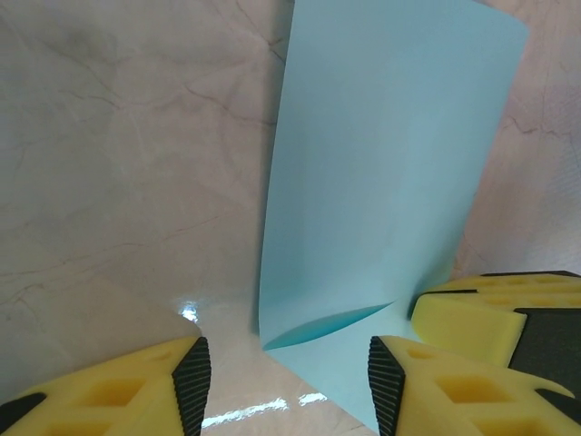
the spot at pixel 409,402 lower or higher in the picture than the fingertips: Lower
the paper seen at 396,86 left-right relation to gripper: Right
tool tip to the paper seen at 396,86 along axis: 4 centimetres
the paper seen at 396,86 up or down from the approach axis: Up
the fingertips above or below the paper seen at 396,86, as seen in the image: Below
